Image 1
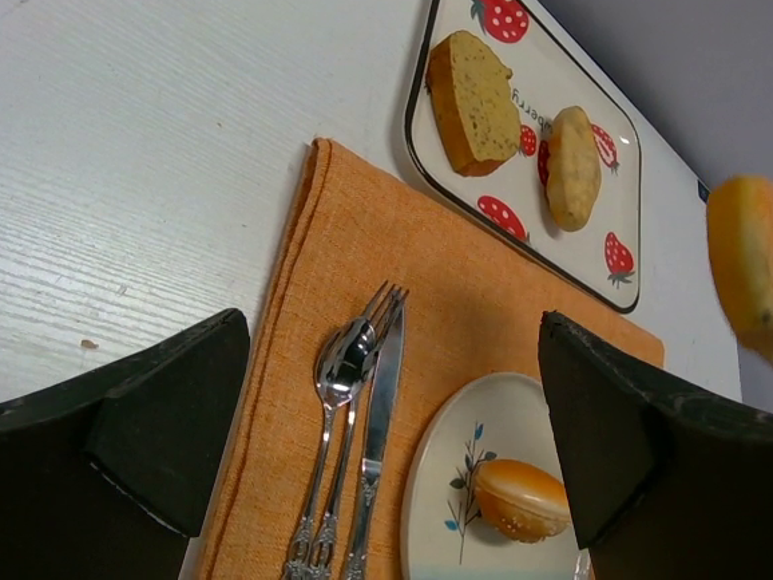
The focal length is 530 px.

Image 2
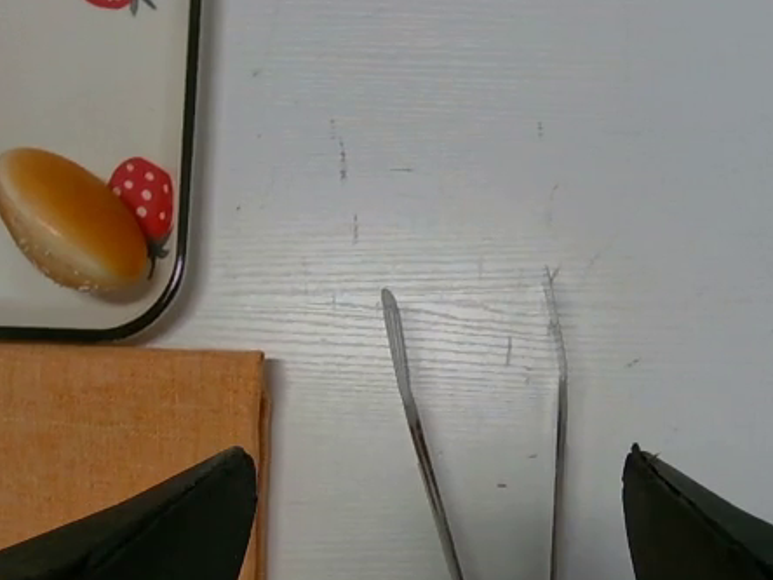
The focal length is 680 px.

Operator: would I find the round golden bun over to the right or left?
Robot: Left.
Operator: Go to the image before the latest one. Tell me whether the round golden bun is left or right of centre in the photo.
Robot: Right.
